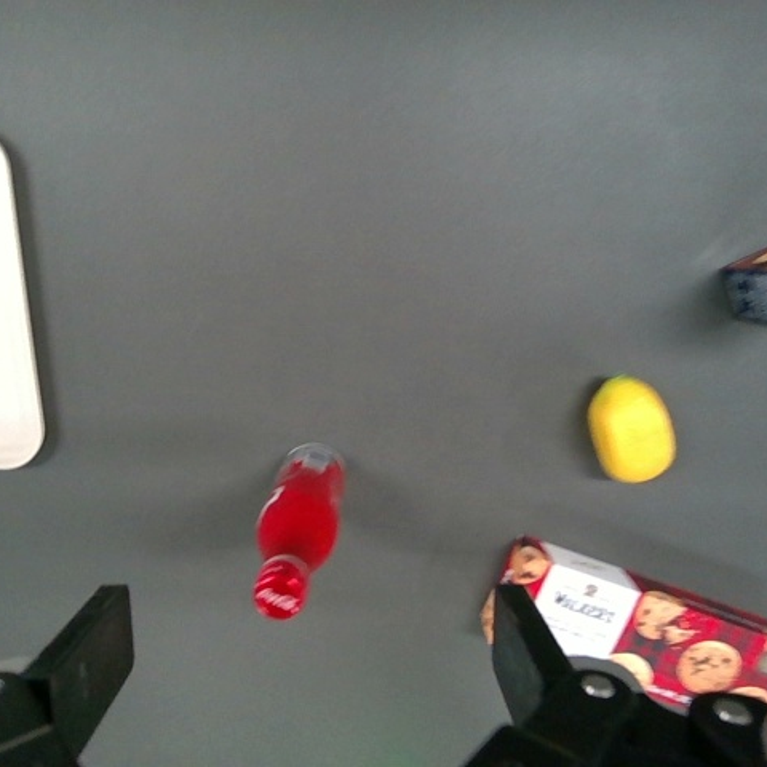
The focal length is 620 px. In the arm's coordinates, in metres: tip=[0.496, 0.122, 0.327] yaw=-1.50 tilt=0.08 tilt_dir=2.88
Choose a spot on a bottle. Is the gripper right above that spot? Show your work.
Bottle: pixel (301, 528)
Going straight down, the gripper lands at: (344, 366)
Gap right in the picture ≈ -0.024 m
Gap up in the picture ≈ -0.078 m
Picture right, in the arm's axes = (cos(yaw), sin(yaw)) = (cos(-1.50), sin(-1.50)) = (0.071, -0.997)
Picture up, in the arm's axes = (-sin(yaw), cos(yaw)) = (0.997, 0.071)
Move = gap right × picture right + gap up × picture up = -0.024 × (0.071, -0.997) + (-0.078) × (0.997, 0.071) = (-0.079, 0.018) m
Goal = tip + move = (0.496, 0.122) + (-0.079, 0.018) = (0.417, 0.140) m
Distance to move = √((-0.079)² + 0.018²) = 0.081 m
Lined up (within 0.02 m)? 0.081 ≥ 0.02, so no
